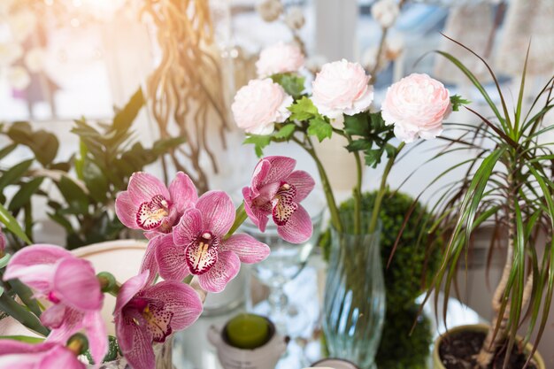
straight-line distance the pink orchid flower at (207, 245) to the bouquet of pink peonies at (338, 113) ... 223 mm
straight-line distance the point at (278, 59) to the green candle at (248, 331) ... 380 mm
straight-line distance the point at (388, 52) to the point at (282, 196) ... 708 mm
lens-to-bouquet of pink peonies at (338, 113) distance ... 869 mm
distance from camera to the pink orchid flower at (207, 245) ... 778 mm
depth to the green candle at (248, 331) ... 1060 mm
